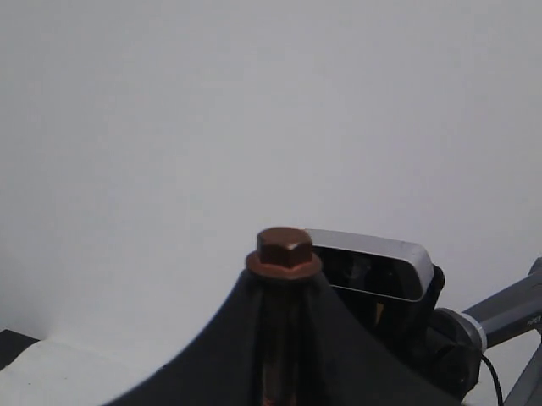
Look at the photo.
- the rusty brown bolt located at x=284, y=251 vs the surface at x=506, y=268 nearer camera: The rusty brown bolt located at x=284, y=251.
- the surface at x=214, y=341 range from camera: 0.080 m.
- depth reading for the surface at x=483, y=151: 0.567 m.
- the surface at x=348, y=249 depth from viewpoint: 0.216 m.
- est. distance the rusty brown bolt located at x=284, y=251 to the surface at x=348, y=249: 0.122 m.
